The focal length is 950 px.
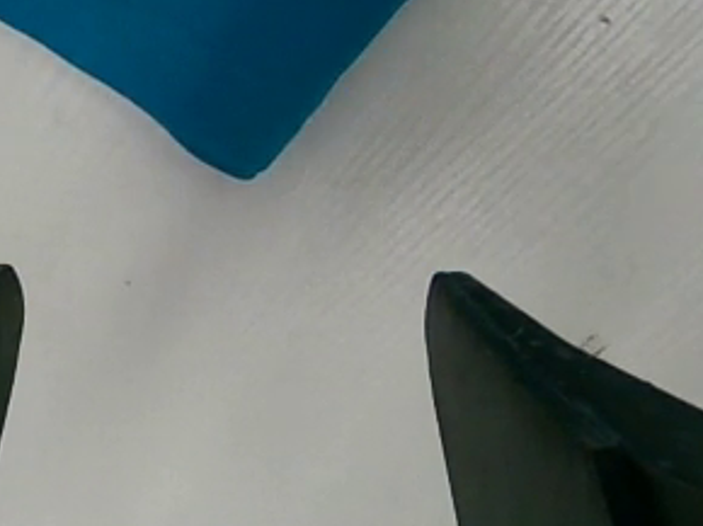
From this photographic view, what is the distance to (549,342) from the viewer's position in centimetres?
11.2

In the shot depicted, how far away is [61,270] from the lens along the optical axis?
25.0cm

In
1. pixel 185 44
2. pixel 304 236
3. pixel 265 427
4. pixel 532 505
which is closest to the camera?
pixel 532 505

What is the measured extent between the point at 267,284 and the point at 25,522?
118mm

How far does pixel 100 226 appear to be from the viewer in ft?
0.799

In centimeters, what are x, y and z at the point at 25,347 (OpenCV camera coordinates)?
(-9.2, 2.4, 26.2)

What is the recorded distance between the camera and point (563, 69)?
0.715 feet

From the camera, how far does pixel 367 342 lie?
0.255 meters

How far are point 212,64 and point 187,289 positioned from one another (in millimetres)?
63

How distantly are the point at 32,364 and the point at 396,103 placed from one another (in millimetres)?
128

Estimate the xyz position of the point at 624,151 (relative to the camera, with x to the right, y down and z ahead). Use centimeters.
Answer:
(6.3, -2.6, 22.6)

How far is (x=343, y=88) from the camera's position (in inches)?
8.75

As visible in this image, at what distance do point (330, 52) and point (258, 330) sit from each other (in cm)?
8.0

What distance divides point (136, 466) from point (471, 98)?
145mm

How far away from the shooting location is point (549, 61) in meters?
0.217

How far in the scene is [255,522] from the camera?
28.6 cm

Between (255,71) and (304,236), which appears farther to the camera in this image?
(304,236)

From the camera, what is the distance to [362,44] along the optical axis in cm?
21.6

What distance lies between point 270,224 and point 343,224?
18 mm

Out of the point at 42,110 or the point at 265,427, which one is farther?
the point at 265,427

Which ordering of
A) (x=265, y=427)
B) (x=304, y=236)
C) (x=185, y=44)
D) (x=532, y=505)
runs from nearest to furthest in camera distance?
(x=532, y=505), (x=185, y=44), (x=304, y=236), (x=265, y=427)

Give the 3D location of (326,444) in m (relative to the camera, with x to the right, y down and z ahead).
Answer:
(-0.008, 0.050, 0.271)

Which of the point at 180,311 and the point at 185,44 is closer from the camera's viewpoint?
the point at 185,44
